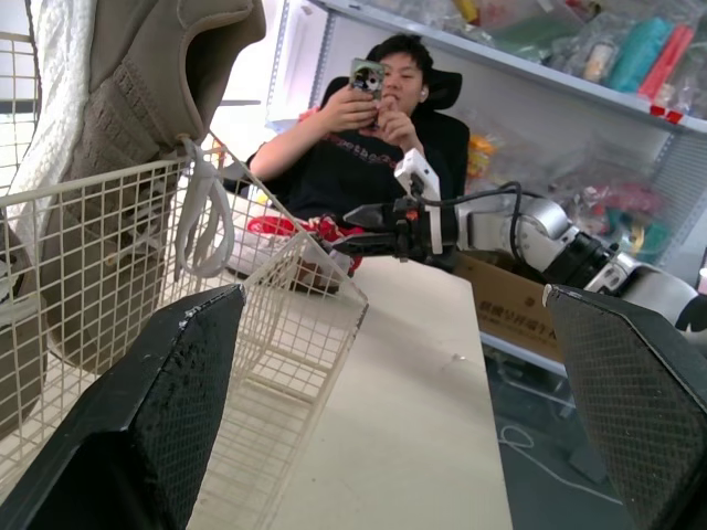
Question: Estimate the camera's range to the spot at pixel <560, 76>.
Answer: ~131.7 cm.

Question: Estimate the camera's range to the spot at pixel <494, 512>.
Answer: ~34.1 cm.

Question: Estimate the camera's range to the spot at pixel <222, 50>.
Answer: ~25.0 cm.

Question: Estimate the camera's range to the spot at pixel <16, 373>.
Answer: ~20.8 cm.

